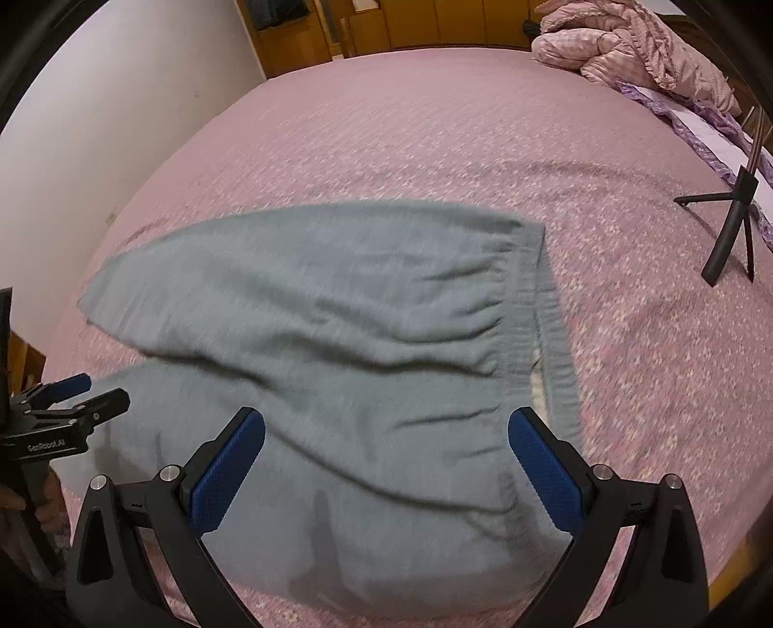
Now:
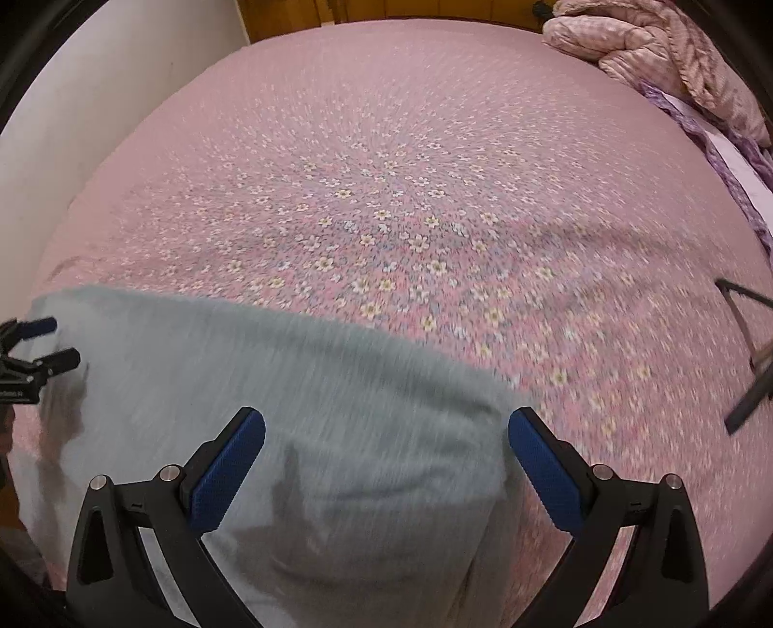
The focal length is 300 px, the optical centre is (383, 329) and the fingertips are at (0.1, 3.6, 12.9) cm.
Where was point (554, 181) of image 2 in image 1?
[538, 146]
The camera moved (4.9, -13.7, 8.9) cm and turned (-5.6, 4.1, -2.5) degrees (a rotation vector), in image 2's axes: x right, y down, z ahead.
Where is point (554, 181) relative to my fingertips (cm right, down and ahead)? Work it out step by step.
Same point in image 1: (538, 146)
Lens distortion: too large to triangulate
Depth ≈ 19.7 cm
Right of the camera ≈ 14.2 cm
Down from the camera ≈ -12.3 cm
From the fingertips = (right, down, depth) - fingertips = (14.2, -12.3, 19.7) - (0.1, 3.6, 12.9) = (14.1, -15.9, 6.8) cm
Between the fingers? no
